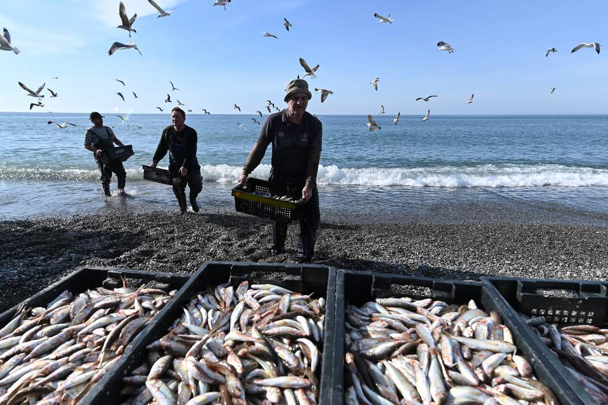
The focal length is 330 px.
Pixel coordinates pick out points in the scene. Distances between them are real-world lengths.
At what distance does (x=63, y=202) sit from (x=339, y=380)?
1214 centimetres

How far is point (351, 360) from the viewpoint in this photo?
2.57 metres

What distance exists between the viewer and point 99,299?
3.67 meters

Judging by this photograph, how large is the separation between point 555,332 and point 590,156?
1284 inches

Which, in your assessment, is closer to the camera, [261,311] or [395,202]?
[261,311]

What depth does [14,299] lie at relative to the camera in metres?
4.47

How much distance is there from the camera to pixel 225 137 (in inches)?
1662

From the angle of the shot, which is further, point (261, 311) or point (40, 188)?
point (40, 188)

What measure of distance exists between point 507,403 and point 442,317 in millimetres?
1056

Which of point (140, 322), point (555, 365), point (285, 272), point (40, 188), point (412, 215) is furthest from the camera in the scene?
point (40, 188)

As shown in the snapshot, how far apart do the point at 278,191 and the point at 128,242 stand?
3725 millimetres

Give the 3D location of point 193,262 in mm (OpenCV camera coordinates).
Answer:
(-1989, 1071, 5895)

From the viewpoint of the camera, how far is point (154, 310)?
3436 mm

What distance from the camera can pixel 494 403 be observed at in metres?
2.31

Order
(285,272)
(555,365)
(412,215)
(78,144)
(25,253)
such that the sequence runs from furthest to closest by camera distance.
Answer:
1. (78,144)
2. (412,215)
3. (25,253)
4. (285,272)
5. (555,365)

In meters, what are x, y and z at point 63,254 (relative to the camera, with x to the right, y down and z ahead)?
(-4.48, 0.97, 6.12)

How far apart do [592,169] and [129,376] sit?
26.1 metres

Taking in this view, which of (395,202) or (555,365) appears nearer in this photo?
(555,365)

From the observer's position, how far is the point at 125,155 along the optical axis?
1015cm

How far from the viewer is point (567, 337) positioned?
10.4 ft

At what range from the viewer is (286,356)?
2744mm

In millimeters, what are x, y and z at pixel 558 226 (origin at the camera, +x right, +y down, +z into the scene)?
(6567, 627, 8484)

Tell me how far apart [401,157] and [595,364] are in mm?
24132
